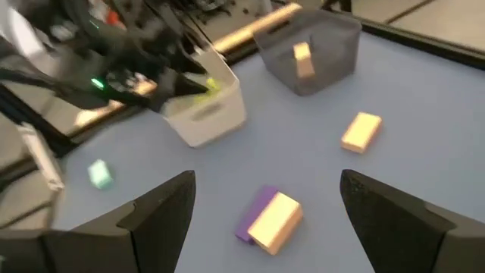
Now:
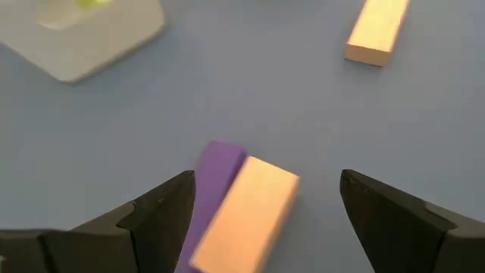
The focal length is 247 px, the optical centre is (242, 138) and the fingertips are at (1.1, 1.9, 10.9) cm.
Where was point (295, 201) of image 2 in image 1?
[300, 219]
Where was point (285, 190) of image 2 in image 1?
[292, 208]
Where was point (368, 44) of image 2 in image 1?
[351, 142]
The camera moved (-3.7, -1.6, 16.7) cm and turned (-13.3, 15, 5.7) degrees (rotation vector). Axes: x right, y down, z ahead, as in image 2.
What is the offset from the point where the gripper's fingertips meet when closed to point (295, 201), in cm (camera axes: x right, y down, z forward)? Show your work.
Match in image 1: (300, 219)
Lens distortion: small
Without the rotation = (300, 219) rotated by (13.3, -15, -5.7) degrees = (237, 155)
Shift in x = 237 - 295 = -58 px
Pixels from centre = 237 - 242 = -5 px
Depth = (focal length × move right - pixels from centre × move ahead) / shift = (247 × (-3.7) - (-5) × 16.7) / (-58) = (-913.9 - (-83.5)) / (-58) = -830.4 / (-58) = 14.3 cm
Right of the camera = (x - centre x) × depth / focal length = (295 - 242) × 14.3 / 247 = 3.1 cm
Down from the camera = (y - centre y) × depth / focal length = (201 - 138) × 14.3 / 247 = 3.6 cm
Offset = (right, down, depth) - fingertips = (3.1, 3.6, 14.3) - (1.1, 1.9, 10.9) = (2.0, 1.7, 3.4) cm
Would the fingertips close on that exact spot? no
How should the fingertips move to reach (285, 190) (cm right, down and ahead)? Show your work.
Match in image 1: (292, 208)
Lens distortion: small
Without the rotation = (292, 208) rotated by (13.3, -15, -5.7) degrees = (229, 146)
Shift in x = 229 - 285 = -56 px
Pixels from centre = 229 - 242 = -13 px
Depth = (focal length × move right - pixels from centre × move ahead) / shift = (247 × (-3.7) - (-13) × 16.7) / (-56) = (-913.9 - (-217.1)) / (-56) = -696.8 / (-56) = 12.4 cm
Right of the camera = (x - centre x) × depth / focal length = (285 - 242) × 12.4 / 247 = 2.2 cm
Down from the camera = (y - centre y) × depth / focal length = (190 - 138) × 12.4 / 247 = 2.6 cm
Offset = (right, down, depth) - fingertips = (2.2, 2.6, 12.4) - (1.1, 1.9, 10.9) = (1.1, 0.7, 1.5) cm
Would the fingertips close on that exact spot? maybe
